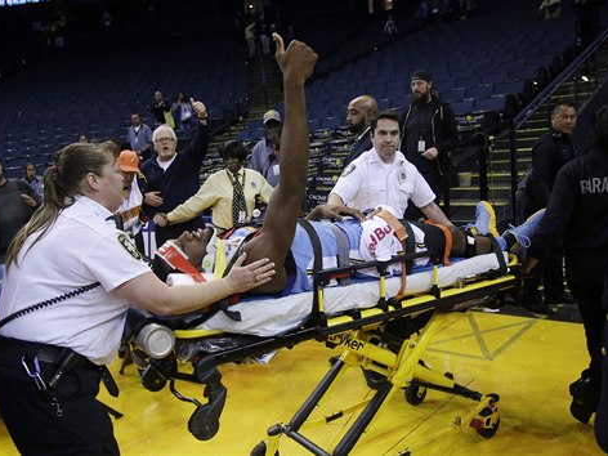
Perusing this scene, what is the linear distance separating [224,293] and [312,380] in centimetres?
236

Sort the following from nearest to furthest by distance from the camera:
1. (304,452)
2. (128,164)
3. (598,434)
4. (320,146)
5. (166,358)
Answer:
(598,434) < (166,358) < (304,452) < (128,164) < (320,146)

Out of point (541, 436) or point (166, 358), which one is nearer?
point (166, 358)

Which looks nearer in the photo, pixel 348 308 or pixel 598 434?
pixel 598 434

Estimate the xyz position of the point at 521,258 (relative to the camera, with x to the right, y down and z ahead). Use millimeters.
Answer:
(1252, 175, 3408)

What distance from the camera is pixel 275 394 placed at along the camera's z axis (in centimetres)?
395

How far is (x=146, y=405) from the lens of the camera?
13.0 feet

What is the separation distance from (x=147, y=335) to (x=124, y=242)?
352mm

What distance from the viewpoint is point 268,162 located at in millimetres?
5442

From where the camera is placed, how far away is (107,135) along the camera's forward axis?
14.1 metres

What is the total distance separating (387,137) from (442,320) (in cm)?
109

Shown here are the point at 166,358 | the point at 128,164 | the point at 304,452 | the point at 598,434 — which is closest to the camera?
the point at 598,434

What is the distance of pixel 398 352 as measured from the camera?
300 centimetres

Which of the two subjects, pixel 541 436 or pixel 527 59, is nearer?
pixel 541 436

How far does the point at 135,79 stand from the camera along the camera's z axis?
18070mm

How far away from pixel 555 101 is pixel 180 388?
5.11 m

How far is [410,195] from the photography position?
357 centimetres

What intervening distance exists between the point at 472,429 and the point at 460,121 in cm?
553

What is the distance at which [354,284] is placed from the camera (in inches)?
103

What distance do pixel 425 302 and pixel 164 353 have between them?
1.30 metres

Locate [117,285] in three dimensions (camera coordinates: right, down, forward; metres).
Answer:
(-0.59, 0.18, 1.82)

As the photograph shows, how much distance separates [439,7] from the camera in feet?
53.6

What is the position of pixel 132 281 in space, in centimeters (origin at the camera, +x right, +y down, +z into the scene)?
(-55, 17, 184)
